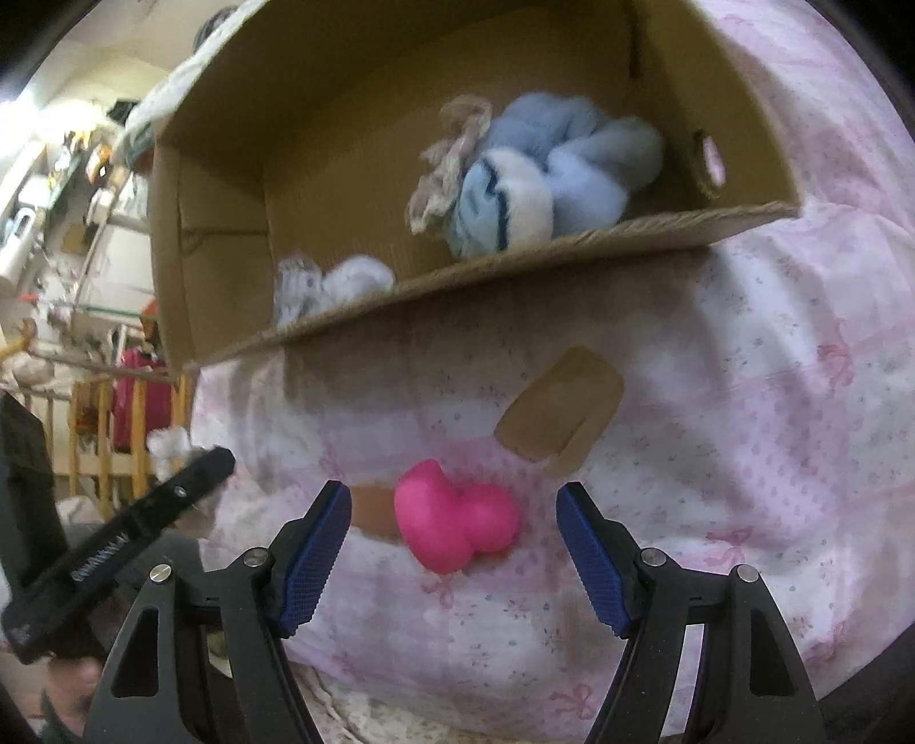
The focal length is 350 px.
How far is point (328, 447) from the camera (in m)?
0.20
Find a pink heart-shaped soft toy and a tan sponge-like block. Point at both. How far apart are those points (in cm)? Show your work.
Pink heart-shaped soft toy: pixel (455, 530), depth: about 12.5 cm
Tan sponge-like block: pixel (561, 421), depth: about 12.9 cm
Difference across the image: about 5.7 cm
Depth difference = 12.9 - 12.5 = 0.4 cm
Straight-line distance = sqrt(difference across the image^2 + depth difference^2) = sqrt(5.7^2 + 0.4^2) = 5.7 cm
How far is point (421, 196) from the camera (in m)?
0.12
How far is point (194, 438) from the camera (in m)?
0.30
